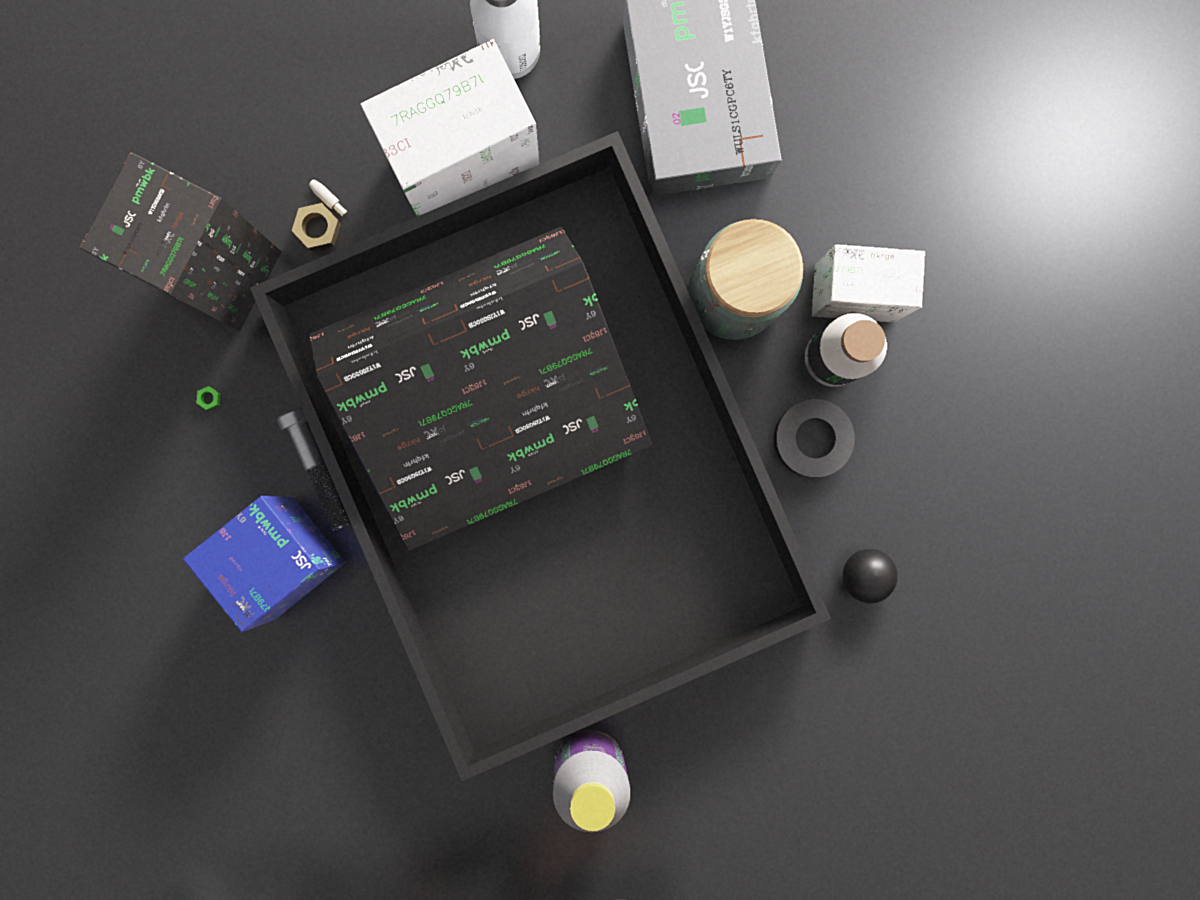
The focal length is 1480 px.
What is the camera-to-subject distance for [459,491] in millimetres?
1106

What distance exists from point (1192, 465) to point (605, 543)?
0.477 m

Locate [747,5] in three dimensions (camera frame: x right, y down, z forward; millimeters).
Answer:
(113, -341, 1139)

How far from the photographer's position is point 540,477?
1117 millimetres

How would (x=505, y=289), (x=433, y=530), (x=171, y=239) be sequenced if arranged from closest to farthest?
(x=171, y=239), (x=505, y=289), (x=433, y=530)

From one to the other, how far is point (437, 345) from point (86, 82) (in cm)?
39.8

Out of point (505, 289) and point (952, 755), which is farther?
point (952, 755)

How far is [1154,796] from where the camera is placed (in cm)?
118.5

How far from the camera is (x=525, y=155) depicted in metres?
1.101

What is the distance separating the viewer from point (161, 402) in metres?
1.180

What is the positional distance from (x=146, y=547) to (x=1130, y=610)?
786 millimetres

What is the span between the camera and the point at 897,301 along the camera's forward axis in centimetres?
110.2

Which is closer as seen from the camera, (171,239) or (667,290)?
(171,239)

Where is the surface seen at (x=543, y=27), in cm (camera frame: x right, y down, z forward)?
(-4.6, -34.1, 119.8)

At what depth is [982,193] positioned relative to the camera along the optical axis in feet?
3.936

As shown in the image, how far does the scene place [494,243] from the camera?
3.895 ft

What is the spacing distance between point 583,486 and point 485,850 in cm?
29.7
